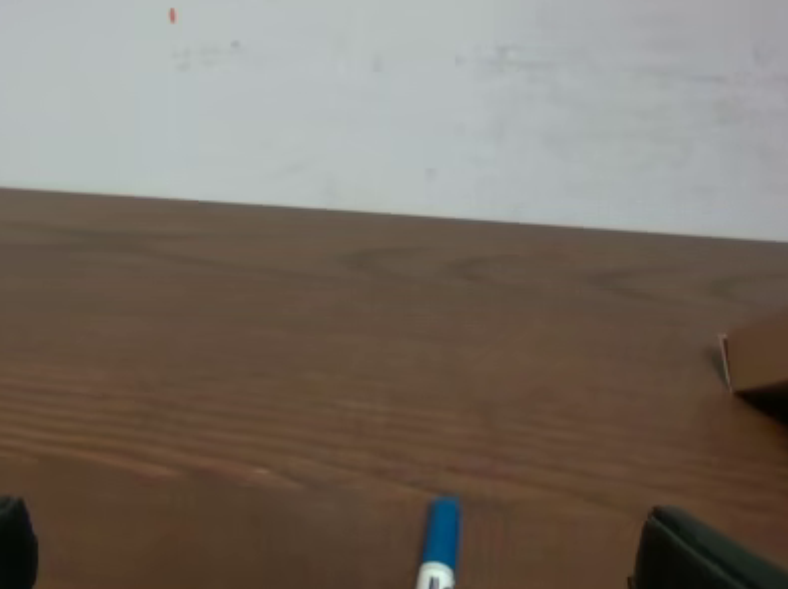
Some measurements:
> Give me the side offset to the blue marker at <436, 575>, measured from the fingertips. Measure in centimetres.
4.4 centimetres right
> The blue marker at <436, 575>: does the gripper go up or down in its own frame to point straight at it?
down
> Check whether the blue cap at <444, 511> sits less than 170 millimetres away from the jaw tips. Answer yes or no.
no
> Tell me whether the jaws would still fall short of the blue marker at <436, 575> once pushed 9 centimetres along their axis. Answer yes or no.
yes
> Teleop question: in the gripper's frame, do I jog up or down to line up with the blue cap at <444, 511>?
down
